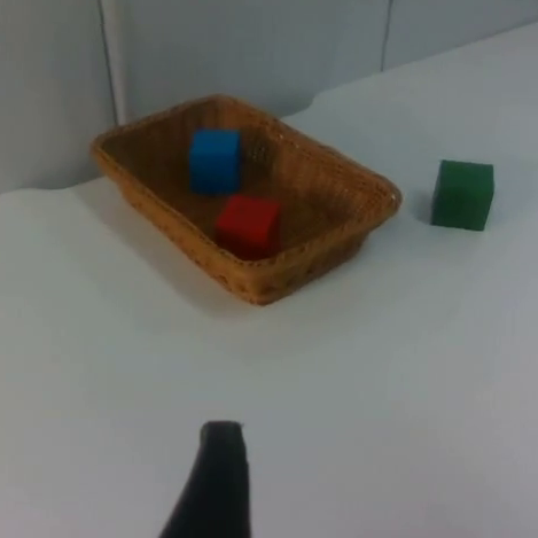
<question>If this photo were printed on thin paper and viewed from the front, which side would the green cube near (465, 185) be on, right or left?</question>
<answer>right</answer>
<question>Which side edge of the image is the green cube near (465, 185) close to, right or left?</question>
<answer>right</answer>
<question>Would the basket near (333, 200) take up more room on the table than the blue cube near (215, 148)?</question>
<answer>yes</answer>
<question>Standing equally far from each, which of the basket near (333, 200) or the blue cube near (215, 148) would call for the longer focal length to fill the shot?</question>
<answer>the blue cube</answer>
